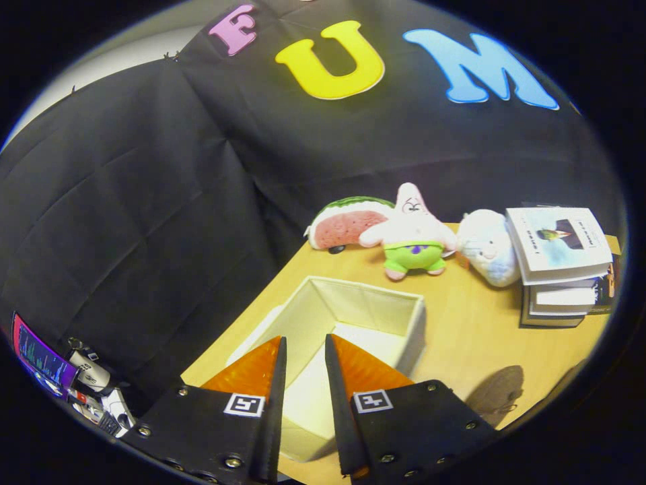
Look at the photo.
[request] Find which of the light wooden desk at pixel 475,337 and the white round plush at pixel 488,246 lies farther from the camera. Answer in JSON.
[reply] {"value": "white round plush"}
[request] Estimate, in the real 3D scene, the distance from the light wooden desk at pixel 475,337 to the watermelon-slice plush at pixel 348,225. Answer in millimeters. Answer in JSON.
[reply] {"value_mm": 424}
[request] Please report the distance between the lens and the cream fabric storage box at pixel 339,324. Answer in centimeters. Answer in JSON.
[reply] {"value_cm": 40.8}
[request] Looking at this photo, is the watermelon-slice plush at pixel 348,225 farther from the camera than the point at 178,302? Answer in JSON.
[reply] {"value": false}
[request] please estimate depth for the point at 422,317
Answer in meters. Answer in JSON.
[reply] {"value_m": 0.226}
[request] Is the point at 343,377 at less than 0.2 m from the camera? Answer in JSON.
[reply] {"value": true}
